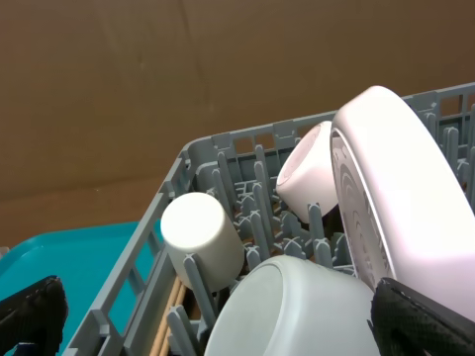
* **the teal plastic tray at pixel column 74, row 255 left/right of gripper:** left
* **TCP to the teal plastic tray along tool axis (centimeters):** 31.2
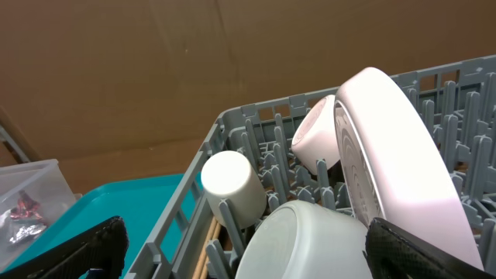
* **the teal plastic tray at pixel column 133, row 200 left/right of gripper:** left
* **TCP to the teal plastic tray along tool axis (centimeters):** 31.2
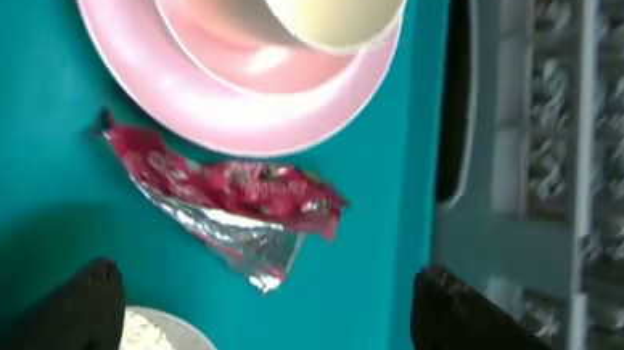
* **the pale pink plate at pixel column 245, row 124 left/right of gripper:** left
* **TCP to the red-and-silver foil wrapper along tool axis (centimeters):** 13.8
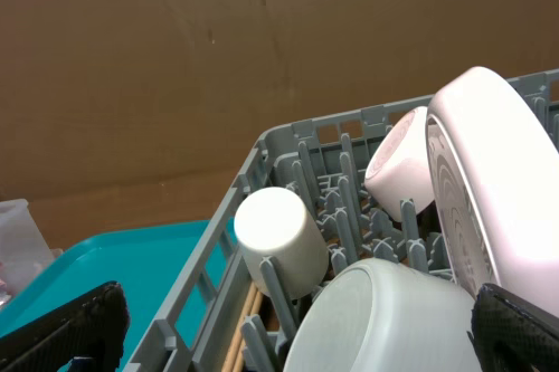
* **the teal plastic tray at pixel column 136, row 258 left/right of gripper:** left
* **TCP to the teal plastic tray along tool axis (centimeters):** 31.2
